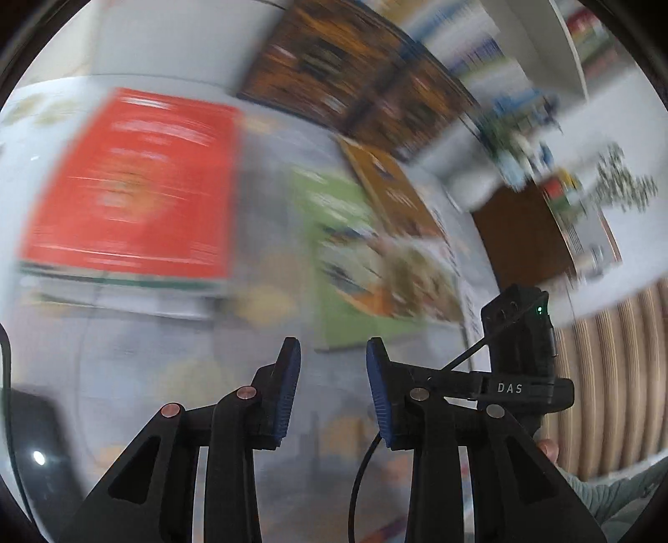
(1) Compared with the table at column 175, row 346, is the spot at column 265, row 107 farther from the camera?
Solution: Yes.
(2) If I'm looking through this camera, how far away is the green book at column 355, row 251?
Solution: 11.7 inches.
(3) What distance is the ochre book at column 391, row 195 from the camera at?
Solution: 14.9 inches.
(4) Which has the larger distance to the camera, the spot at column 206, row 184 or the spot at column 474, row 414?
Solution: The spot at column 206, row 184.
